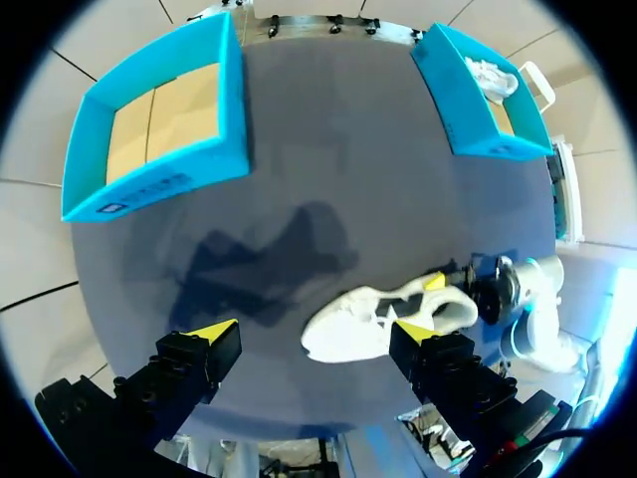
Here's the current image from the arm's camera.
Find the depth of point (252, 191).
That's 32.2cm.

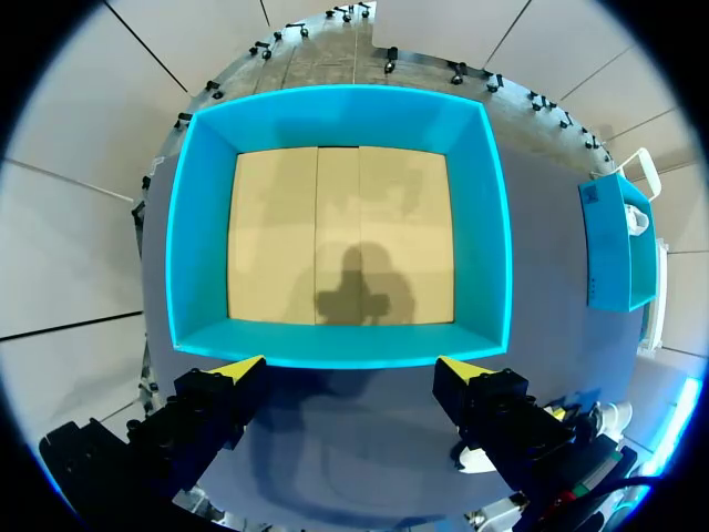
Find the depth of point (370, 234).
That's 34.1cm.

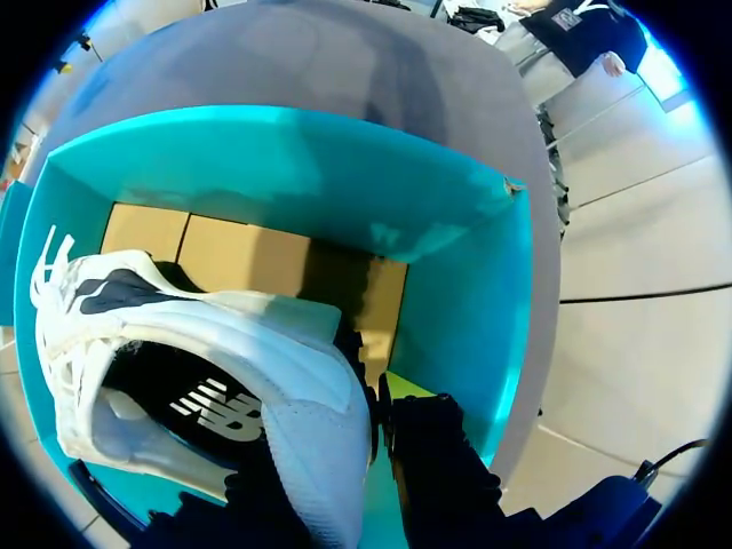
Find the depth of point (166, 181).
That's 11.7cm.

